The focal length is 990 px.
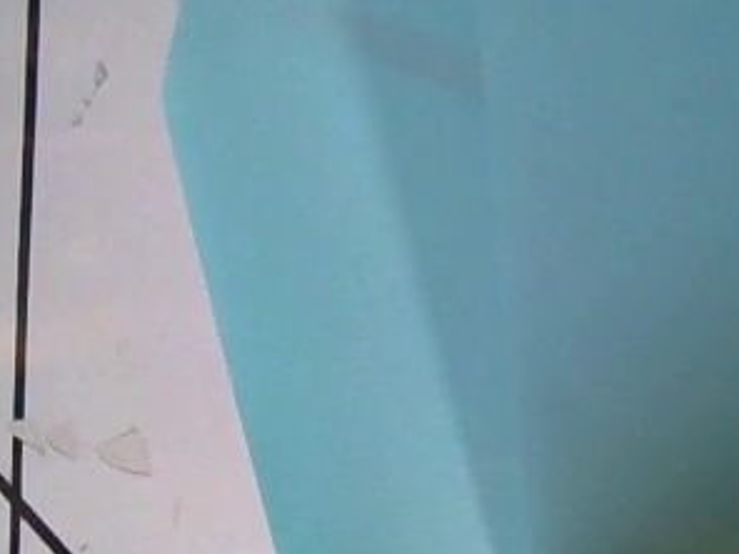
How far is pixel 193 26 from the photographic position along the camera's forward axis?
125 millimetres

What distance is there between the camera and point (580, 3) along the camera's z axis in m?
0.077

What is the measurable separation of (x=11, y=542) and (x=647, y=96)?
0.159 metres

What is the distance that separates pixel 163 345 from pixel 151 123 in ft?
0.098

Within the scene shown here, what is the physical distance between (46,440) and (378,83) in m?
0.104

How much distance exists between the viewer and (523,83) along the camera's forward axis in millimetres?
83

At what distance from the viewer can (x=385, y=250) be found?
0.330 feet

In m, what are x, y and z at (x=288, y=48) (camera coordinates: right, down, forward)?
(-0.008, -0.024, 0.110)

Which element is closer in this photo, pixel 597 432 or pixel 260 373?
pixel 597 432

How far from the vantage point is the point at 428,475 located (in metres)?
0.100

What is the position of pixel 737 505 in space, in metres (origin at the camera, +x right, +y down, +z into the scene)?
(0.028, 0.018, 0.072)

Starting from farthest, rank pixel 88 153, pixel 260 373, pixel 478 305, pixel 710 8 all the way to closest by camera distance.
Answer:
pixel 88 153 → pixel 260 373 → pixel 478 305 → pixel 710 8

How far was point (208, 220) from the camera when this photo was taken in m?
0.128

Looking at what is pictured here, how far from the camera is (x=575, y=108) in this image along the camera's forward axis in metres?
0.079

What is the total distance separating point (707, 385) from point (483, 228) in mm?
26

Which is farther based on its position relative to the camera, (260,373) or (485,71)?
(260,373)

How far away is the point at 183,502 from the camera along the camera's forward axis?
0.142 metres
